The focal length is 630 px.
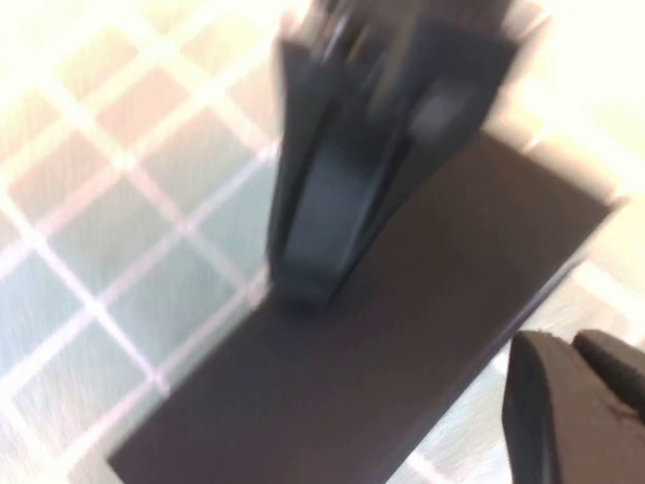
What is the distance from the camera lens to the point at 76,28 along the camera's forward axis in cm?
35.9

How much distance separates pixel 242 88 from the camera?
32.7cm

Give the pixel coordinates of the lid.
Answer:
[405,344]

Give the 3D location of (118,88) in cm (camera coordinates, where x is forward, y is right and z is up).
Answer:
(33.8, -10.8, 8.1)

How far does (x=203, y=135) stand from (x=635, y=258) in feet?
0.670

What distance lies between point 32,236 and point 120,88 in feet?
0.297

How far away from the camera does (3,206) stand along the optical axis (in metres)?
0.315

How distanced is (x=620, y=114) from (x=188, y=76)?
0.696ft

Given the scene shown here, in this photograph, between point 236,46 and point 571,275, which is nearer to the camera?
point 571,275

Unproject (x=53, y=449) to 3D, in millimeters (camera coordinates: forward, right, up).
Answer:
(262, -111, -85)

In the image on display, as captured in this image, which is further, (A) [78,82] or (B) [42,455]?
(A) [78,82]

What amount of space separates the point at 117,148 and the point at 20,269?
75 millimetres

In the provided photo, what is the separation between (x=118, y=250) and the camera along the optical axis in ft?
0.975

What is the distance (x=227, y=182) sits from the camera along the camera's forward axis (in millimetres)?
306

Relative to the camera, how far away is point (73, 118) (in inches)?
13.12

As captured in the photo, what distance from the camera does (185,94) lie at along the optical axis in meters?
0.331

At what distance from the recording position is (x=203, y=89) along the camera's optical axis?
331mm

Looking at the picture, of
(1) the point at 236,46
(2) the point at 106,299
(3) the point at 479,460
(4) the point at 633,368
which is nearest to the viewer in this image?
(4) the point at 633,368
